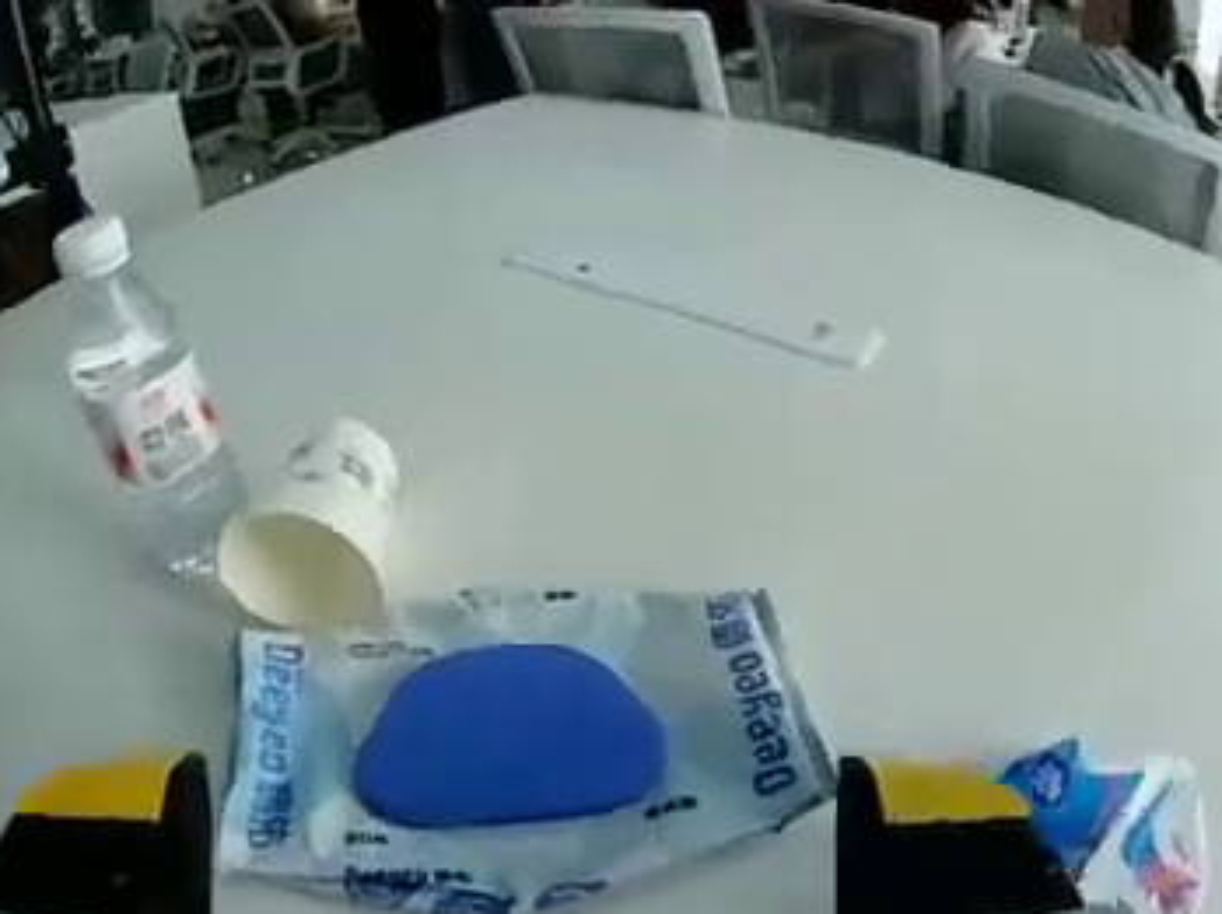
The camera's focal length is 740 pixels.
Prompt: how long is the paper cup at (x=299, y=551)
Roughly is fine.
Response: 9 cm

